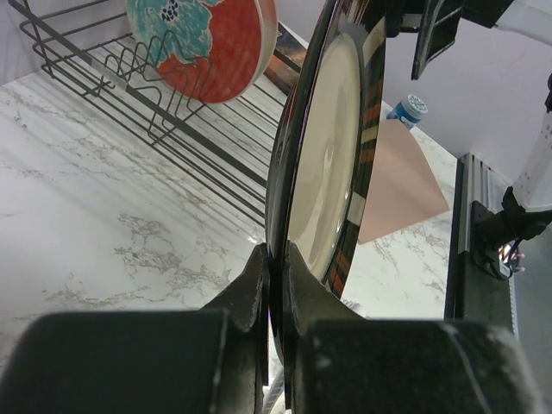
end effector tip to the rack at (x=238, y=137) distance ... 17.1 in
